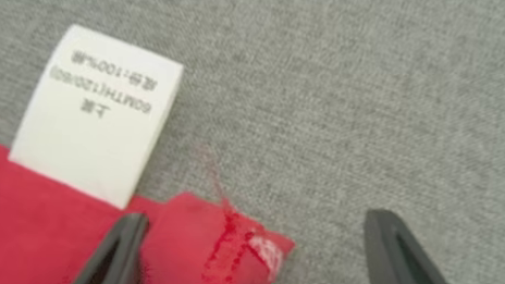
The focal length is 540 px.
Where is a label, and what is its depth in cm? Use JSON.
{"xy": [108, 85], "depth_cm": 11.4}
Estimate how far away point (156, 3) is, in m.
0.145
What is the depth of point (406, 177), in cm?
12.7
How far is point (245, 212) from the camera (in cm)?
12.0
